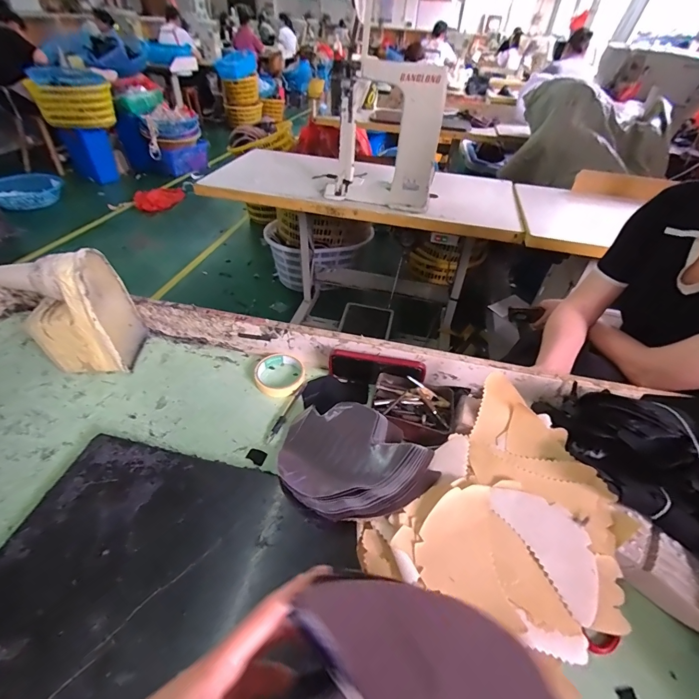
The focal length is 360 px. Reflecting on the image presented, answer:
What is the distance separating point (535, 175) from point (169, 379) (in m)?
2.077

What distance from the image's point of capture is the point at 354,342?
24.03 inches

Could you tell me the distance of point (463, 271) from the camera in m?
1.785

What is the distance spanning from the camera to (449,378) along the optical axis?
2.013 feet

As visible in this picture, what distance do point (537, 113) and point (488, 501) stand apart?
2.499 meters

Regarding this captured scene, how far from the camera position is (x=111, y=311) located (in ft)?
2.055

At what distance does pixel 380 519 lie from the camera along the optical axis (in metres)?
0.434

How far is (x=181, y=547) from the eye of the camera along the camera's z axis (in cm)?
42.2

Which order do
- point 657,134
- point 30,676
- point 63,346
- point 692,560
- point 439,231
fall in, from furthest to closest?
point 657,134 → point 439,231 → point 63,346 → point 692,560 → point 30,676

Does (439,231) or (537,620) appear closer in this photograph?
(537,620)

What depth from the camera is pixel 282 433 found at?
22.23 inches

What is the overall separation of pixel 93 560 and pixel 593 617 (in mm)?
536

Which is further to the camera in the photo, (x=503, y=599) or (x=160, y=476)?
(x=160, y=476)

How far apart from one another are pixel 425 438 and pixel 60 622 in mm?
470

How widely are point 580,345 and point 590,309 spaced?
103 millimetres

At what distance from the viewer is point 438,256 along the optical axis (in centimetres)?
204.1

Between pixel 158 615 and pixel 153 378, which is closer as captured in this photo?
pixel 158 615

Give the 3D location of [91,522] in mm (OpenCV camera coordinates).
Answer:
(-314, 211, 436)

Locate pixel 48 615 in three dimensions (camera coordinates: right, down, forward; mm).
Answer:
(-313, 276, 372)

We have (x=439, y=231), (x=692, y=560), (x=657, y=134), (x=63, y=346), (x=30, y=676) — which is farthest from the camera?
(x=657, y=134)

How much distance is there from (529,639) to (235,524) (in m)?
0.333

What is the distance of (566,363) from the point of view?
2.329 feet

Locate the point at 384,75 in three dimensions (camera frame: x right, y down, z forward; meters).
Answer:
(0.119, -0.920, 1.203)
